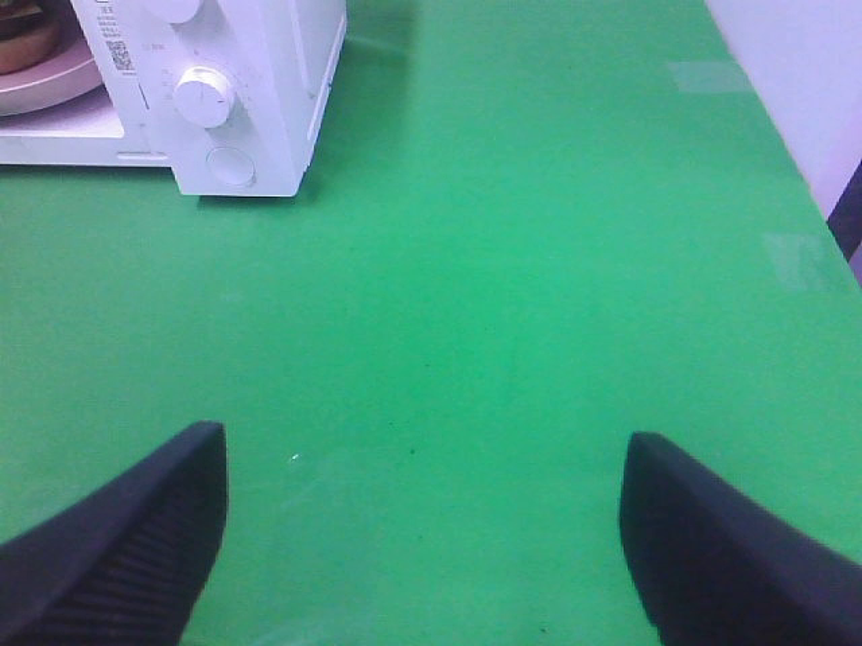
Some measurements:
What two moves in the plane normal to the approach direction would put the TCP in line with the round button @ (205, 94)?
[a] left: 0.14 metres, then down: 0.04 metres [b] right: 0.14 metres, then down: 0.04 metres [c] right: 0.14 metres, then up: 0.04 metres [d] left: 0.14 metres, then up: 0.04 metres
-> d
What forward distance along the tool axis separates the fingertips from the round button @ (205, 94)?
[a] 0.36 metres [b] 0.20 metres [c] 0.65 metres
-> a
